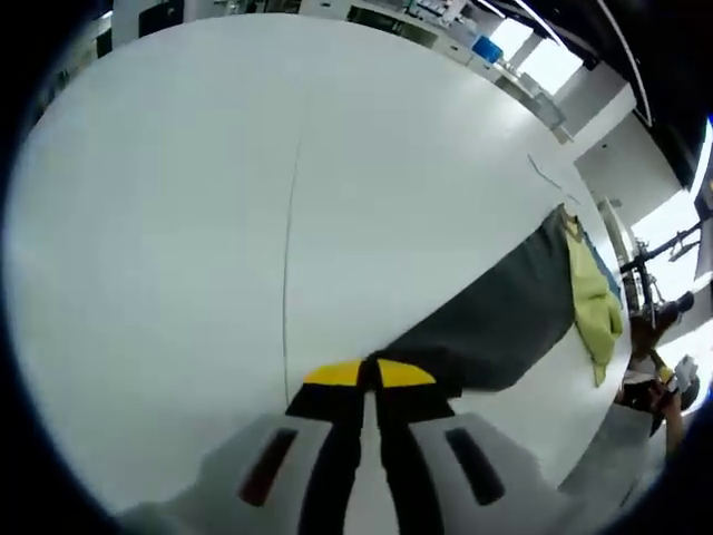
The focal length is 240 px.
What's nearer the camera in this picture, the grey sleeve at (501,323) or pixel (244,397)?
Pixel (244,397) is closer to the camera.
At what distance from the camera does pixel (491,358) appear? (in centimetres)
Pixel (491,358) sits about 15.8 cm away.
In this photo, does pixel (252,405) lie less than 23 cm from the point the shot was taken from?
Yes.
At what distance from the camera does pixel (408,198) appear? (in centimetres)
18.8 cm from the camera.
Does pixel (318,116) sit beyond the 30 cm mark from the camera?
No.
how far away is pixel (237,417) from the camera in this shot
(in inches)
Approximately 3.6 in.
